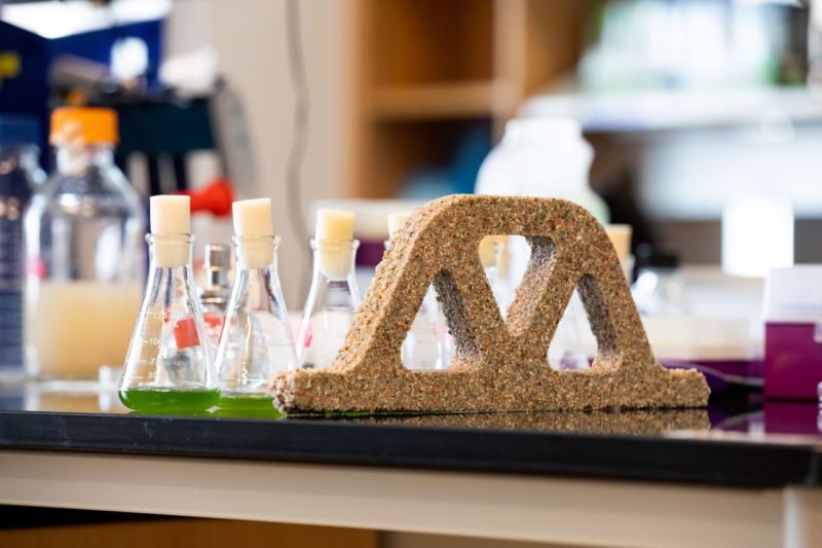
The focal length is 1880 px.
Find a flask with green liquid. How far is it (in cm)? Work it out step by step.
Position in the image: (169, 324)
Endpoints: (169, 410), (171, 196)
Apparent span = √((171 − 169)² + (410 − 196)²) = 214 px
Actual span ≈ 13.5 cm
Distance from the camera = focal length × actual span / apparent span = 1880 × 13.5 / 214 = 118.6 cm
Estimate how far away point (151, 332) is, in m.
1.19
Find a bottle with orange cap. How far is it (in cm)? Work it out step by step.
Position in the image: (81, 253)
Endpoints: (73, 378), (91, 109)
Apparent span = √((91 − 73)² + (378 − 109)²) = 270 px
Actual span ≈ 24.1 cm
Distance from the camera = focal length × actual span / apparent span = 1880 × 24.1 / 270 = 167.8 cm
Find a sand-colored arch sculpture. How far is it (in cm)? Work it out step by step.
Position in the image: (481, 325)
Endpoints: (274, 380), (635, 313)
Apparent span = √((635 − 274)² + (380 − 313)²) = 367 px
Actual span ≈ 22.5 cm
Distance from the camera = focal length × actual span / apparent span = 1880 × 22.5 / 367 = 115.3 cm
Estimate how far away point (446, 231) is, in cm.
113.9
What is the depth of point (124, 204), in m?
1.76
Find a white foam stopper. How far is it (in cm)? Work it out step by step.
Position in the image: (334, 242)
Endpoints: (333, 210), (336, 279)
Apparent span = √((336 − 333)² + (279 − 210)²) = 69 px
Actual span ≈ 4.5 cm
Distance from the camera = focal length × actual span / apparent span = 1880 × 4.5 / 69 = 122.6 cm
